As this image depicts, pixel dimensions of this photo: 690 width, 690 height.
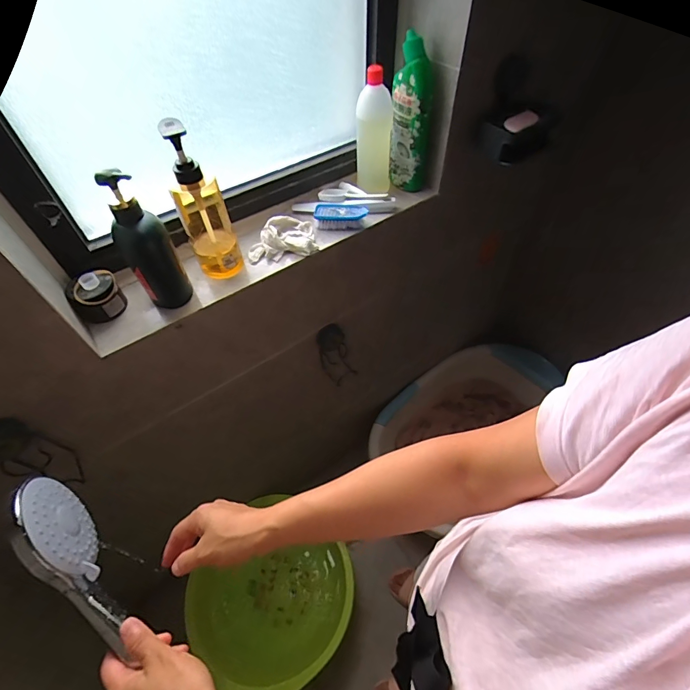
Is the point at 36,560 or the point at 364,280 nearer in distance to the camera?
the point at 36,560

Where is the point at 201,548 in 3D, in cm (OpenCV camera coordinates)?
(-14.2, 20.1, 38.0)

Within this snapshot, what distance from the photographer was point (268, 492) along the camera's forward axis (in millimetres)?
1153

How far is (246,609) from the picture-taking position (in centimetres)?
111.5

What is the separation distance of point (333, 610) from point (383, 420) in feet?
1.879

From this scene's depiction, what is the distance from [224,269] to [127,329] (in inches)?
6.83

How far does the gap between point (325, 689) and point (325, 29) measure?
57.56 inches

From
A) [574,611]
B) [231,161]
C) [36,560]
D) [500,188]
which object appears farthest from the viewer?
[500,188]

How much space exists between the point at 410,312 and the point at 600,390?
84.6 cm

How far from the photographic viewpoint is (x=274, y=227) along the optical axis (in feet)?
2.141

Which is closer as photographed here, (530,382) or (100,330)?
(100,330)

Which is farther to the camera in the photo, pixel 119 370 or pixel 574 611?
pixel 119 370

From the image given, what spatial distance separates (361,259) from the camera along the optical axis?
777mm

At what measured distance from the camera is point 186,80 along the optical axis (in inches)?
20.83

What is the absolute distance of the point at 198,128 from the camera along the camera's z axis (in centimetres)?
58.6

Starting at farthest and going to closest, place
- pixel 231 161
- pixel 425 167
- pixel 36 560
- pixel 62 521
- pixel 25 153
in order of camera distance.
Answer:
pixel 425 167 > pixel 231 161 > pixel 25 153 > pixel 62 521 > pixel 36 560

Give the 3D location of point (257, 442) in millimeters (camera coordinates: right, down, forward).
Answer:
(-231, 258, 1019)

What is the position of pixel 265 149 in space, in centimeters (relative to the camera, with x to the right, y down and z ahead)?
(-13.6, -33.4, 65.7)

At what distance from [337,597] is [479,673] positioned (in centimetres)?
97.3

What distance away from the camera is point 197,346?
2.084ft

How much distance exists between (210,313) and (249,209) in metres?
0.220

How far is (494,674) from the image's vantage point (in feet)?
0.952

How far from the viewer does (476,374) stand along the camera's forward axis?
1.488 m
